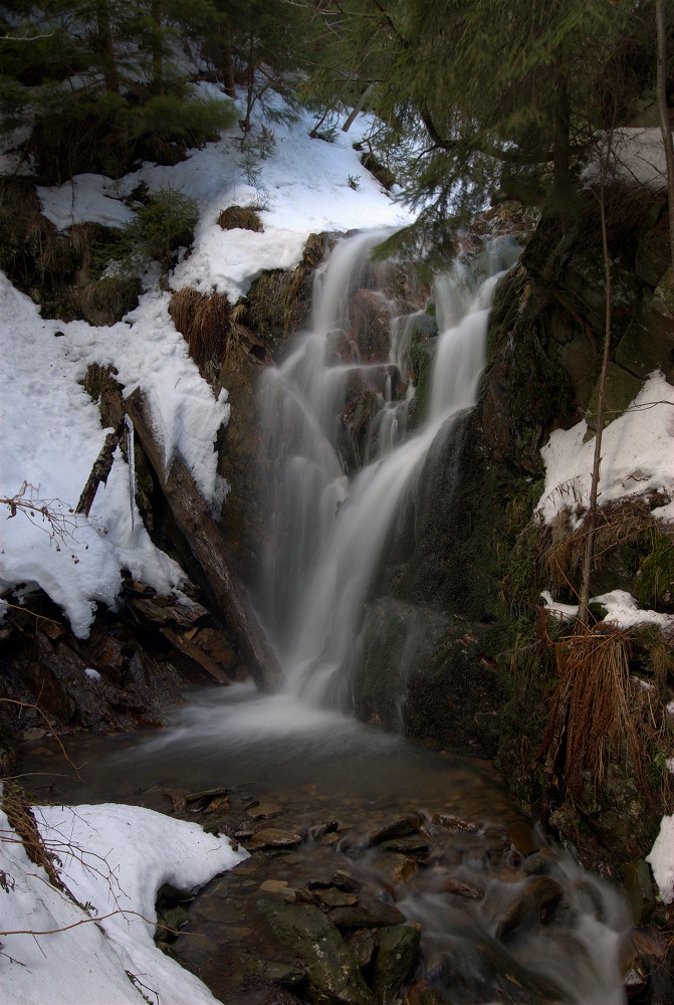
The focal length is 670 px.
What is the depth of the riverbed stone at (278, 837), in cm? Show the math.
Endpoints: (250, 838), (301, 838)
Real size ≈ 31.3 cm
Apparent size = 301 - 250 = 51 px
Depth = focal length * real size / apparent size = 670 * 31.3 / 51 = 411.2 cm
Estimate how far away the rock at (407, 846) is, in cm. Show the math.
Endpoints: (383, 849), (428, 842)
Real size ≈ 27.0 cm
Apparent size = sqrt((428 - 383)^2 + (849 - 842)^2) = 46 px
Depth = focal length * real size / apparent size = 670 * 27.0 / 46 = 393.3 cm
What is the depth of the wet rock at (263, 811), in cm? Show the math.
Endpoints: (246, 813), (281, 810)
Real size ≈ 23.0 cm
Apparent size = sqrt((281 - 246)^2 + (813 - 810)^2) = 35 px
Depth = focal length * real size / apparent size = 670 * 23.0 / 35 = 440.3 cm
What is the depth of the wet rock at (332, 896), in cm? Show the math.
Endpoints: (315, 900), (356, 895)
Real size ≈ 21.6 cm
Apparent size = sqrt((356 - 315)^2 + (900 - 895)^2) = 41 px
Depth = focal length * real size / apparent size = 670 * 21.6 / 41 = 353.0 cm
